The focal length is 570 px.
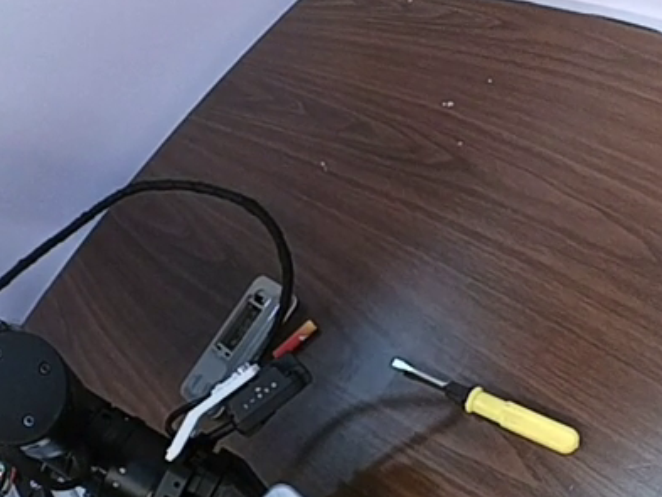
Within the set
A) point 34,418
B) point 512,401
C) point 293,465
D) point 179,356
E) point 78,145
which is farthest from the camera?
point 78,145

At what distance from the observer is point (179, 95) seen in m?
0.803

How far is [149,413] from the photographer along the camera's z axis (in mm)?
517

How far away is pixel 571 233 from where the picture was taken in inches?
16.55

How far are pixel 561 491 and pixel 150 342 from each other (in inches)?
16.31

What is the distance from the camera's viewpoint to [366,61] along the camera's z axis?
64.6 centimetres

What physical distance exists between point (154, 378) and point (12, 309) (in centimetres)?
32.1

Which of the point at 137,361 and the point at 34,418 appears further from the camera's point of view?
the point at 137,361

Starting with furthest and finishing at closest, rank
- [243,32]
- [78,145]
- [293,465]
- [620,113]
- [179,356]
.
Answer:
[243,32], [78,145], [179,356], [620,113], [293,465]

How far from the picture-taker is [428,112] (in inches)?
21.93

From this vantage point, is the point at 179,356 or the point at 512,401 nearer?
the point at 512,401

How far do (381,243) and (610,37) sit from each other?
316 millimetres

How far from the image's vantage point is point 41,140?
0.683 m

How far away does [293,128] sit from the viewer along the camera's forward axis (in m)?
0.636

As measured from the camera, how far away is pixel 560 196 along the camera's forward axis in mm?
442

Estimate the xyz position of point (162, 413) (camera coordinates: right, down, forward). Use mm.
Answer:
(-160, 154, 509)

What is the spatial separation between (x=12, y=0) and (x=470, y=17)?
55.4 cm

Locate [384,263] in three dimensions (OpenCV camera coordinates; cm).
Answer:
(4.6, 1.3, 48.4)

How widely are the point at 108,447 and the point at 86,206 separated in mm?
543

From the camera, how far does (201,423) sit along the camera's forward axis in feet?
1.041

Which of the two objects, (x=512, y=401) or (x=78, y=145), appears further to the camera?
(x=78, y=145)

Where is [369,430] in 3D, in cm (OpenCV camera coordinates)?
(2.8, 13.6, 41.2)

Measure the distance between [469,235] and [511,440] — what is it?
0.174 meters
